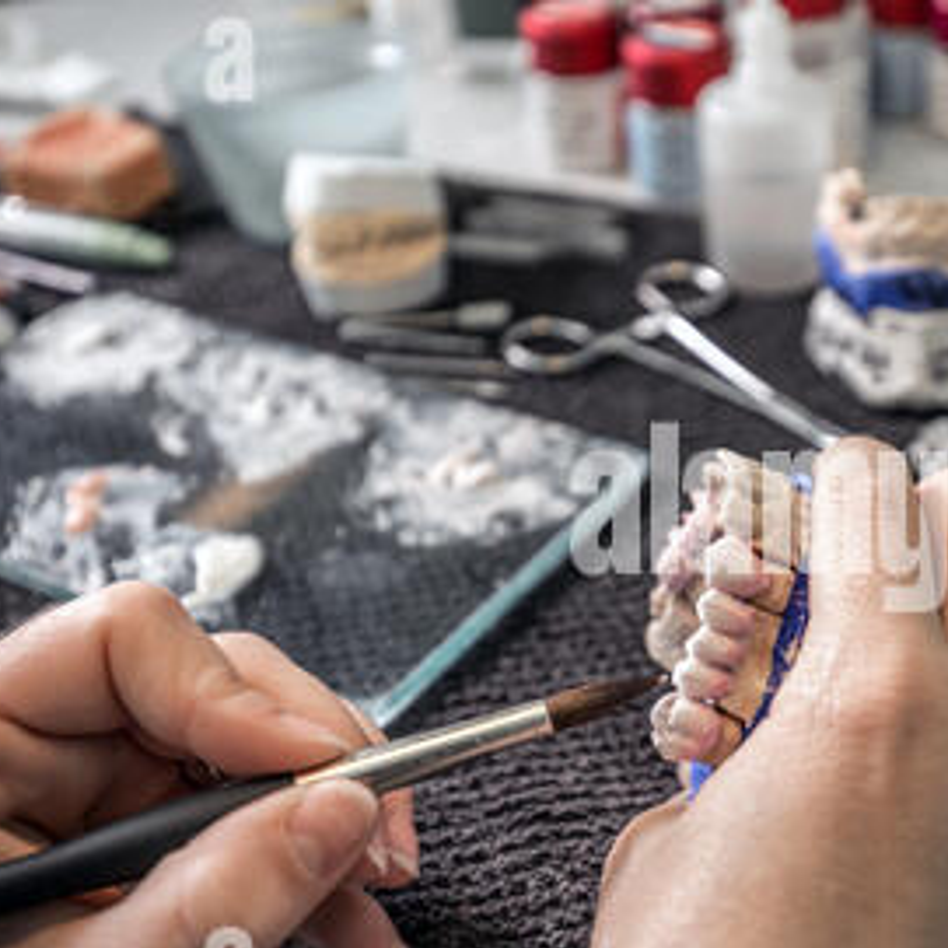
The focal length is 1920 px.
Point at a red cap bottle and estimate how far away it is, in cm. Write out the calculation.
Pixel: (673, 61)
Endpoints: (627, 78), (725, 40)
Size in the image = √((725 − 627)² + (78 − 40)²) = 105 px
Actual size ≈ 4.5 cm
Distance from the camera = focal length × actual size ÷ size in the image = 1920 × 4.5 ÷ 105 = 82.3 cm
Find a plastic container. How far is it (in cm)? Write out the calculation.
Pixel: (288, 113)
Endpoints: (197, 148), (400, 64)
Size in the image = √((400 − 197)² + (148 − 64)²) = 220 px
Actual size ≈ 9.7 cm
Distance from the camera = focal length × actual size ÷ size in the image = 1920 × 9.7 ÷ 220 = 84.7 cm
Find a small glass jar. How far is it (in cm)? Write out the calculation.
Pixel: (669, 103)
Endpoints: (662, 201), (676, 19)
Size in the image = √((676 − 662)² + (201 − 19)²) = 183 px
Actual size ≈ 8.0 cm
Distance from the camera = focal length × actual size ÷ size in the image = 1920 × 8.0 ÷ 183 = 83.9 cm
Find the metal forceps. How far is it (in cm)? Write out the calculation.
Pixel: (666, 320)
Endpoints: (515, 323), (841, 432)
Size in the image = √((841 − 515)² + (432 − 323)²) = 344 px
Actual size ≈ 14.0 cm
Distance from the camera = focal length × actual size ÷ size in the image = 1920 × 14.0 ÷ 344 = 78.1 cm
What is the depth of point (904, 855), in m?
0.498
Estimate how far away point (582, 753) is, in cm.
60.9
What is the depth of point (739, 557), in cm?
55.6
